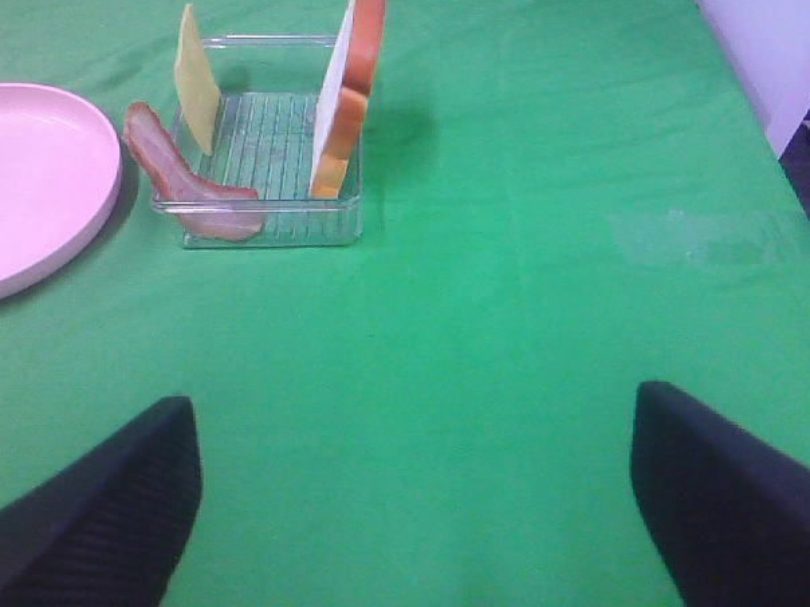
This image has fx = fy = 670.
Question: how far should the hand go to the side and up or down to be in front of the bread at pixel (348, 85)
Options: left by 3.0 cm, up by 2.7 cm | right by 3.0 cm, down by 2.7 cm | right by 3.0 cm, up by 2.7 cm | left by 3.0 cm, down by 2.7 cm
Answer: left by 3.0 cm, up by 2.7 cm

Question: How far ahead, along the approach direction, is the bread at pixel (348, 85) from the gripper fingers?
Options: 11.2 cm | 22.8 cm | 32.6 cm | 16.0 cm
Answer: 32.6 cm

